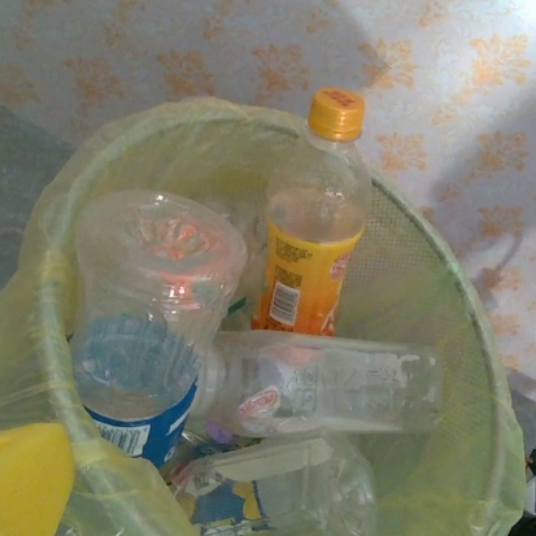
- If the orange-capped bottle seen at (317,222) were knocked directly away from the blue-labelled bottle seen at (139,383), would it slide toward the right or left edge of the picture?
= right
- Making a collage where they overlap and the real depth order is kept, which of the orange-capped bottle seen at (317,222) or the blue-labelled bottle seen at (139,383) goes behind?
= the orange-capped bottle
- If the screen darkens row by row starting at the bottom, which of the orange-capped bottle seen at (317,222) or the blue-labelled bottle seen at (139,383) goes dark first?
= the blue-labelled bottle
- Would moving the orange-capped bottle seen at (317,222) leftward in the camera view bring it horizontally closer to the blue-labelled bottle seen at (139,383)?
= yes
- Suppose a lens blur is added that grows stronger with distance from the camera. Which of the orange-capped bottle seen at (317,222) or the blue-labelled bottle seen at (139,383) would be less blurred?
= the blue-labelled bottle
